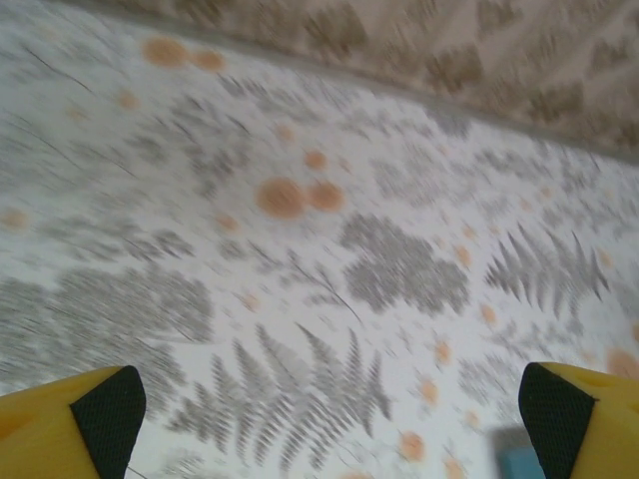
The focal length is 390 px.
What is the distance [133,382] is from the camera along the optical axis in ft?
0.294

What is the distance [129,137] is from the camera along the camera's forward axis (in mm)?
321

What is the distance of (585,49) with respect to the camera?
398mm

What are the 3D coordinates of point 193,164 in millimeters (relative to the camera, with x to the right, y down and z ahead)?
(-109, -64, 327)

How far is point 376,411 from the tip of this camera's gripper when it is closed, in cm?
22.1

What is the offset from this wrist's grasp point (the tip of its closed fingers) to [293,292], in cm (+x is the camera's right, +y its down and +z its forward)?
(-2.5, 0.7, 21.4)

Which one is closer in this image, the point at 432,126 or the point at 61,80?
the point at 61,80

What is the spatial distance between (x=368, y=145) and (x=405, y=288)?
14.9cm

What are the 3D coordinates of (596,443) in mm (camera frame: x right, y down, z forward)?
(48, 36, 68)

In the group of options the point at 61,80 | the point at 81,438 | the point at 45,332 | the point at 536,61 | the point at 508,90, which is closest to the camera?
the point at 81,438

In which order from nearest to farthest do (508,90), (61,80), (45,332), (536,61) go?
(45,332) < (61,80) < (536,61) < (508,90)

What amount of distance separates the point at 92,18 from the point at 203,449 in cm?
38.3

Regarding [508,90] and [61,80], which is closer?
[61,80]

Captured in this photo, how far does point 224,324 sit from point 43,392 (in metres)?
0.212

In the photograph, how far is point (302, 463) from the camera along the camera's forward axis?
262 mm

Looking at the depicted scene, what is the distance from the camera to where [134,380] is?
9.0cm

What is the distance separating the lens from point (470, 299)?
352 mm

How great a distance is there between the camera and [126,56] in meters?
0.351

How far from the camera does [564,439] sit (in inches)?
3.03

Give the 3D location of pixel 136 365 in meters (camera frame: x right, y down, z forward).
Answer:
(-0.124, 0.084, 0.257)

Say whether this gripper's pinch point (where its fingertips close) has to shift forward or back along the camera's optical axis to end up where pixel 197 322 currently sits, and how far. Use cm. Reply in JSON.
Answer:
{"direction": "forward", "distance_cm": 18.5}

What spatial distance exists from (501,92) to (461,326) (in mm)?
289

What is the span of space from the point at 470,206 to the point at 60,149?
1.215 feet

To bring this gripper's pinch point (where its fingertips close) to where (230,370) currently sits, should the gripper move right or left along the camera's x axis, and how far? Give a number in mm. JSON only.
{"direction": "left", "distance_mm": 67}

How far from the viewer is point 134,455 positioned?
0.781 feet

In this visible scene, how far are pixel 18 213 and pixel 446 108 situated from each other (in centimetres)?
41.9

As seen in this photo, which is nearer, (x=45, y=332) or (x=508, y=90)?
(x=45, y=332)
